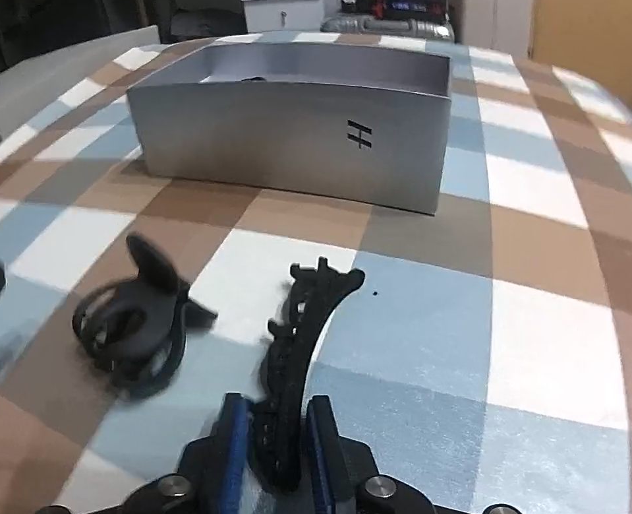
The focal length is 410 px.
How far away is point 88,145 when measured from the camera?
1.028 feet

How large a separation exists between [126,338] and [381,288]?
103 millimetres

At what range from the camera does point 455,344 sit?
147 millimetres

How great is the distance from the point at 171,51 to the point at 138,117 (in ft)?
1.381

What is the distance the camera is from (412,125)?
17.9 cm

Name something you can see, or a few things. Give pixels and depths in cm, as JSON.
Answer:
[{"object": "grey open box", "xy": [294, 136], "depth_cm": 20.3}, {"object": "curved black hair clip", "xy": [300, 334], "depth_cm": 14.1}]

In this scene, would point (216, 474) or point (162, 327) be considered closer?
point (216, 474)

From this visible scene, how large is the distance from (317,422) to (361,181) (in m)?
0.138

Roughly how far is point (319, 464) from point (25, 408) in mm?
127

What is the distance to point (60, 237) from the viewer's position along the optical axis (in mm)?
210

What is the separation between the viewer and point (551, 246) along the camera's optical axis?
0.189 metres

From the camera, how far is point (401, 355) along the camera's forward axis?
0.475ft

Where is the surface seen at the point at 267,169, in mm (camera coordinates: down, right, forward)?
(-49, -26, 222)

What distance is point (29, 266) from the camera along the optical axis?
7.58 inches

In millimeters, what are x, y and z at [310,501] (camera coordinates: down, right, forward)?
(73, 0, 106)

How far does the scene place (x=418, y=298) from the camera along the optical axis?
165mm

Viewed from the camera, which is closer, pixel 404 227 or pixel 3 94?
pixel 404 227

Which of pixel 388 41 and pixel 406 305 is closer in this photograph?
pixel 406 305
